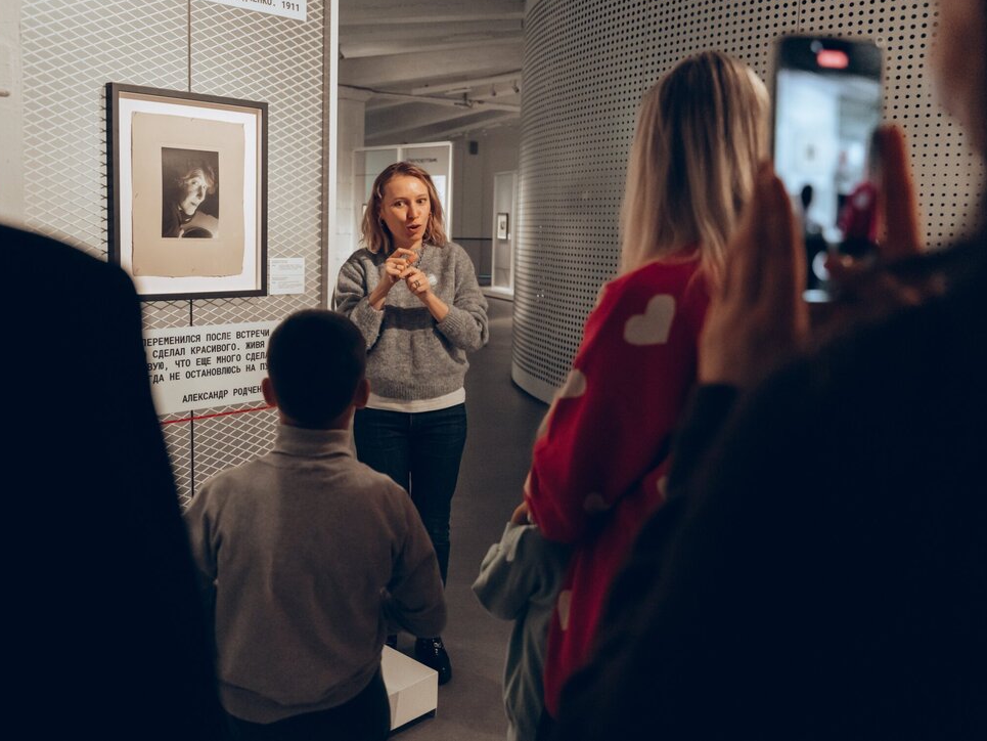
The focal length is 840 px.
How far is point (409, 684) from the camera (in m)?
2.900
